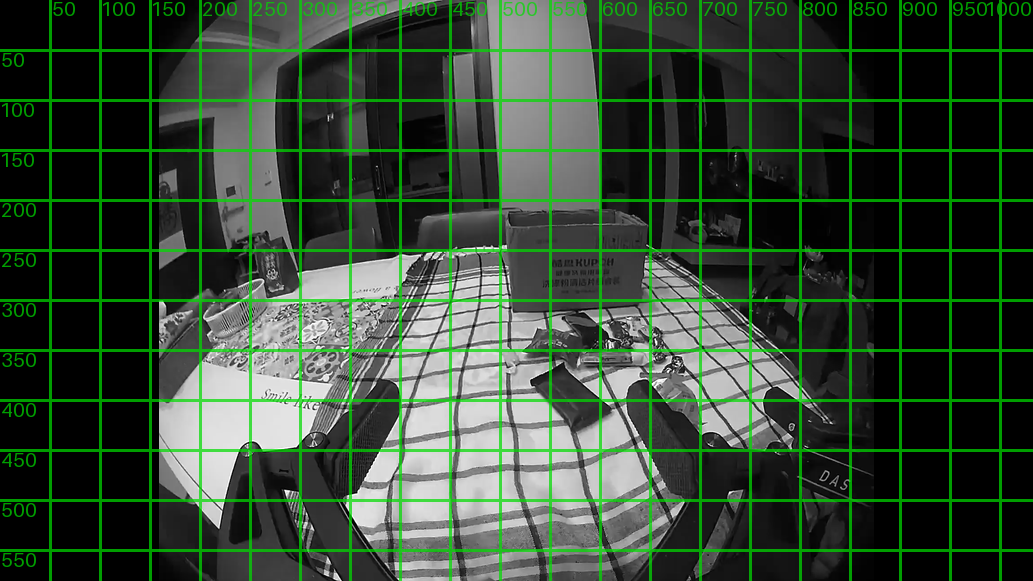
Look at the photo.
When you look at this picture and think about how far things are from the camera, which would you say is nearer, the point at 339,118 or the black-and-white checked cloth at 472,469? The black-and-white checked cloth at 472,469.
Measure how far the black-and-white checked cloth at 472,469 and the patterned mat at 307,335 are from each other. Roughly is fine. 459 millimetres.
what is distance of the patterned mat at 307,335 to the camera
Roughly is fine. 452 millimetres.
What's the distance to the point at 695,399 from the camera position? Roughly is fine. 239 millimetres.
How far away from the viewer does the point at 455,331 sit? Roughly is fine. 444 millimetres.
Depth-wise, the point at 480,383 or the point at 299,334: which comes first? The point at 480,383.
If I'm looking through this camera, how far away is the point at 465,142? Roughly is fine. 1475 millimetres.
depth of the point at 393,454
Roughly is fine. 239 millimetres.
